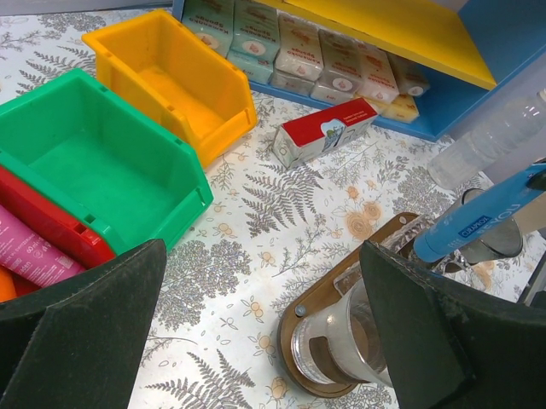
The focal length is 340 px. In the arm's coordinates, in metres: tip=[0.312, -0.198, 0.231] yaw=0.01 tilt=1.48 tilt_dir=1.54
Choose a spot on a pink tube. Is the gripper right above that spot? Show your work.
Pink tube: at (27, 255)
Spot straight below the gripper: (181, 342)
Error right in the picture ≈ -0.133 m
Error up in the picture ≈ 0.043 m
Picture right, in the arm's axes = (cos(yaw), sin(yaw)) = (cos(0.01), sin(0.01)) = (1.000, 0.010)
Picture up, in the arm's axes = (-sin(yaw), cos(yaw)) = (-0.010, 1.000)
Move = error right × picture right + error up × picture up = -0.133 × (1.000, 0.010) + 0.043 × (-0.010, 1.000) = (-0.133, 0.042) m
New position = tip + move = (0.312, -0.198) + (-0.133, 0.042) = (0.179, -0.156) m
Distance to move = √((-0.133)² + 0.042²) = 0.139 m
Lined up (within 0.02 m)? 0.139 ≥ 0.02, so no
